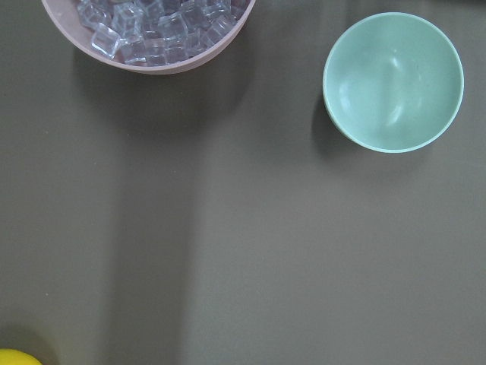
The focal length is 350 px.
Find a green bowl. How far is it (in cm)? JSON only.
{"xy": [392, 82], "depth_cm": 38.7}
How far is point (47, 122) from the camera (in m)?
0.396
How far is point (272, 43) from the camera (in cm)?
39.6
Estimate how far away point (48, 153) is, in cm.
39.6
